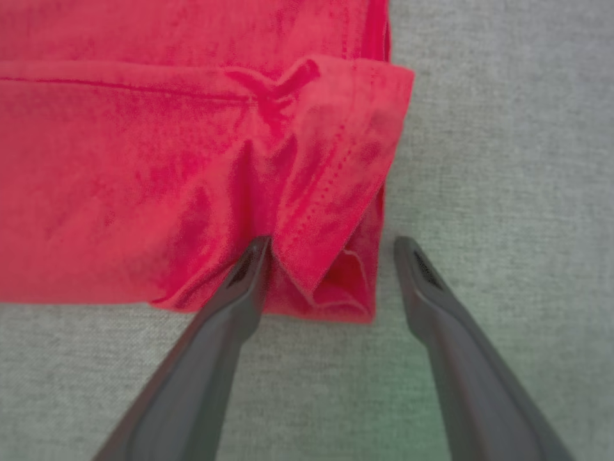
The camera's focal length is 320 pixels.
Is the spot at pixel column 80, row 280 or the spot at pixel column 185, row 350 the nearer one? the spot at pixel column 185, row 350
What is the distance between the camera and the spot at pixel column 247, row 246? 9.7 cm
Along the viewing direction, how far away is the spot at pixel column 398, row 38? 10.4 cm
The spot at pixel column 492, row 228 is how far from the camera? 10.0 cm
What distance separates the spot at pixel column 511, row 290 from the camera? 9.9 cm
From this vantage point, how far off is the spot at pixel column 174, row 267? 9.6 cm
